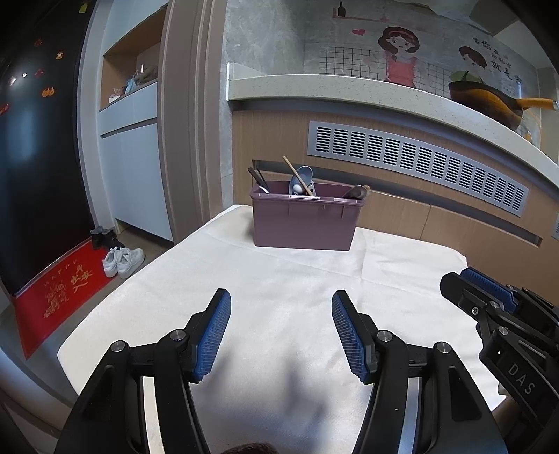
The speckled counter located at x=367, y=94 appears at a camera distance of 0.325 m.
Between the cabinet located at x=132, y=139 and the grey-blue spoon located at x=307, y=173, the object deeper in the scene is the cabinet.
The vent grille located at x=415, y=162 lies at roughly 0.366 m from the camera.
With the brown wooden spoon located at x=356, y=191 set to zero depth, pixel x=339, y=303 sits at -0.228 m.
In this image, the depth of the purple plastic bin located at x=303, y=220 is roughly 0.361 m.
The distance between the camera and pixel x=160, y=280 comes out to 0.290 m.
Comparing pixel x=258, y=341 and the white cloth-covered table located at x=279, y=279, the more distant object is the white cloth-covered table located at x=279, y=279.
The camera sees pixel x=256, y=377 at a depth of 0.184 m.
